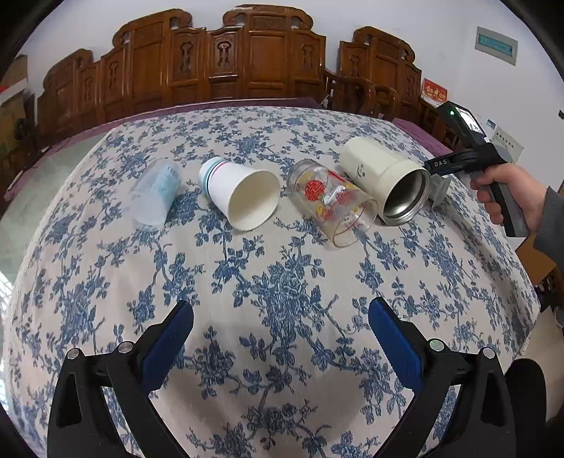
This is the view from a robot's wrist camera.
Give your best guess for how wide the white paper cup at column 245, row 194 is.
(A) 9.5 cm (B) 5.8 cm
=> (B)
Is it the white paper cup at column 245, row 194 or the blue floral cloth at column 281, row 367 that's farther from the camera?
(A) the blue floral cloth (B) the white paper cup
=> (B)
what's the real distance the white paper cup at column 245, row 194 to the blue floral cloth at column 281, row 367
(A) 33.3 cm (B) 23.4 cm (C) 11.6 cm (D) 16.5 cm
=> (D)
